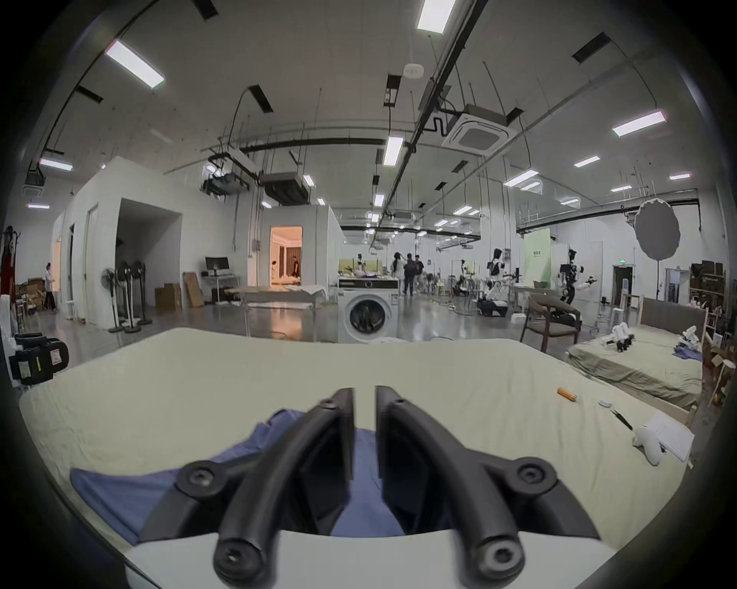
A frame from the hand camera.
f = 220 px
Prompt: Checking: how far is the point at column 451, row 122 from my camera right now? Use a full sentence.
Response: Relative to the camera, the point at column 451, row 122 sits at a depth of 2.73m.

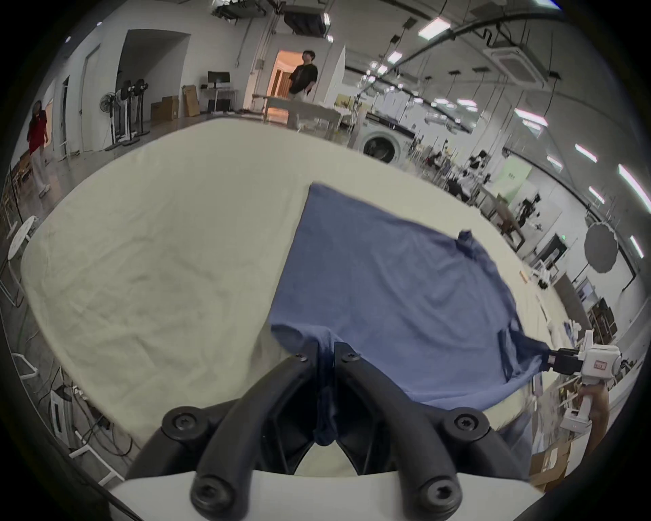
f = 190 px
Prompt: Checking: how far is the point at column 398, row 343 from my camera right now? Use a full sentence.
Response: Relative to the camera, the point at column 398, row 343 sits at a depth of 0.23m.

